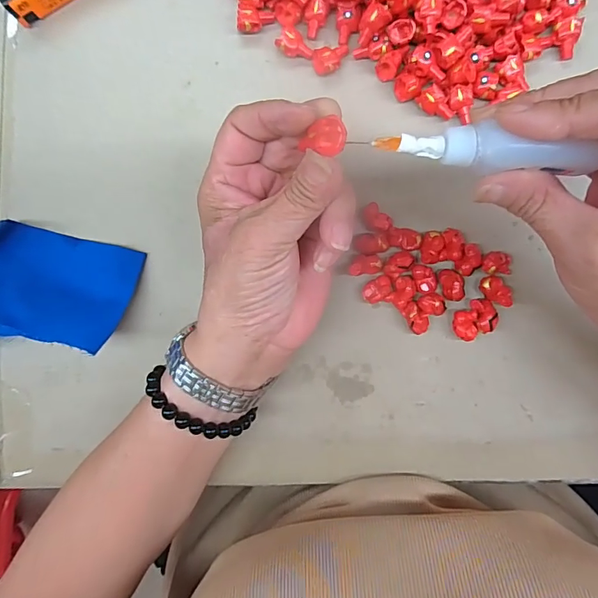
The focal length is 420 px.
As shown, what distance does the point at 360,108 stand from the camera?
0.28 metres

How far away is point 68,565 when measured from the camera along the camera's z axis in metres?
0.25

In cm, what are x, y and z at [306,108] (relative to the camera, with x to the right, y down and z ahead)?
(0.3, -8.0, 16.8)

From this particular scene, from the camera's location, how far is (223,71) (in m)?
0.28

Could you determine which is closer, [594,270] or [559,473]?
[594,270]

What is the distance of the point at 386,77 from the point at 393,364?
0.625 feet

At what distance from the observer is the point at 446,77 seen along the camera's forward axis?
25.5cm

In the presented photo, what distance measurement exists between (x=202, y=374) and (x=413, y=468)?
15.4 cm

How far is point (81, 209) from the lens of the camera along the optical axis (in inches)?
11.22

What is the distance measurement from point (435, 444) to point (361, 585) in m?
0.10

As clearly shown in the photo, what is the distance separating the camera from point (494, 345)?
0.27 m

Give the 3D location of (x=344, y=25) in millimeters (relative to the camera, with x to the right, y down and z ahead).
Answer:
(31, -187, 265)

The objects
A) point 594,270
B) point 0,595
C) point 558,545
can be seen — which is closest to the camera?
point 594,270

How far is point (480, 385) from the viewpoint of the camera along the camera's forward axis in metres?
0.27

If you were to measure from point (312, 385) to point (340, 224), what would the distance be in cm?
12.9

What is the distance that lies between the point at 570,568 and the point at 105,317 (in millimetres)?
282

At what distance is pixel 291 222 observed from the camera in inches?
7.40

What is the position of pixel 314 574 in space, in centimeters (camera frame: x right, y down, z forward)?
(0.8, 13.0, 22.5)

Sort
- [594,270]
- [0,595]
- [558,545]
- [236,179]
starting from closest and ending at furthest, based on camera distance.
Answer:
[594,270], [236,179], [558,545], [0,595]

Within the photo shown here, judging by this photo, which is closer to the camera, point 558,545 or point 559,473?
point 558,545

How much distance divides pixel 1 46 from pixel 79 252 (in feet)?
0.55

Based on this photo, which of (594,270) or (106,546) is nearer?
(594,270)

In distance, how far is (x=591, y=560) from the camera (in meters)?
0.23
